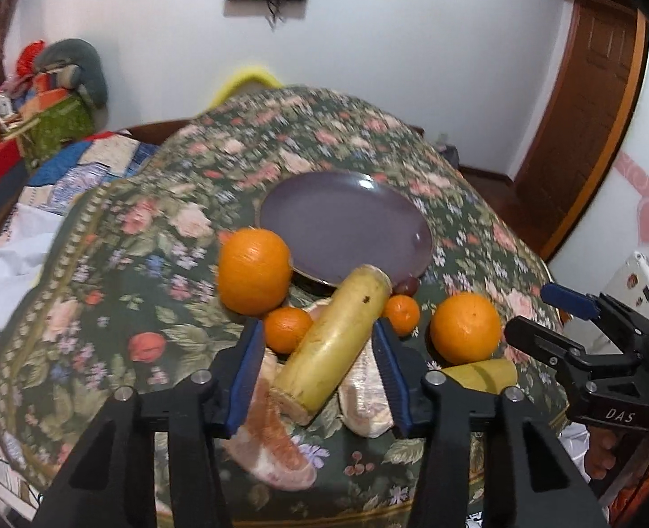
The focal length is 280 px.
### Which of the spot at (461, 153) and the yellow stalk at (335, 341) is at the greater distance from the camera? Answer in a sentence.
That would be the spot at (461, 153).

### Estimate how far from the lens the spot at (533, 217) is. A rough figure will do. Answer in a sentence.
I'd estimate 173 centimeters.

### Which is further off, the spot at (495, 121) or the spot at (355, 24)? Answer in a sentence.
The spot at (495, 121) is further.

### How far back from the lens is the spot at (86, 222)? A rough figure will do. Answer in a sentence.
That's 26 centimeters.

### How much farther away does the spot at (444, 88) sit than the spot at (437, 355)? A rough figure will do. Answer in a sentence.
It's 116 centimeters farther away.

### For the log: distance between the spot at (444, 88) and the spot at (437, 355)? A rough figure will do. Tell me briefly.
~179 centimeters

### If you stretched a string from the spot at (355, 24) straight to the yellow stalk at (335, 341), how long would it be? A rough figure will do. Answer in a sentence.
It comes to 157 centimeters.

